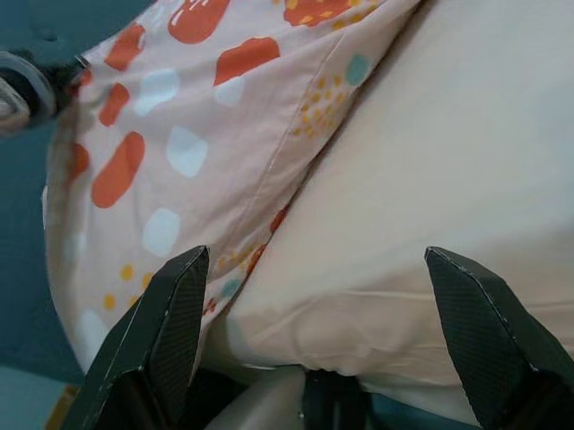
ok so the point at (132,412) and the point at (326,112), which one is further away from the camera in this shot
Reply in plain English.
I'd go with the point at (326,112).
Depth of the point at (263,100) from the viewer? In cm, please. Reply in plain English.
Looks like 27.3 centimetres.
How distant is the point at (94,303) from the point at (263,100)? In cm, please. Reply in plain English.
I'd say 22.2 centimetres.
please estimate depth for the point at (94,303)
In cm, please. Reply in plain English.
I'd say 30.7 centimetres.
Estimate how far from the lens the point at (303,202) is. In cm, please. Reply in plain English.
29.5 centimetres, roughly.
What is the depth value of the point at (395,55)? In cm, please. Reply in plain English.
That's 29.5 centimetres.
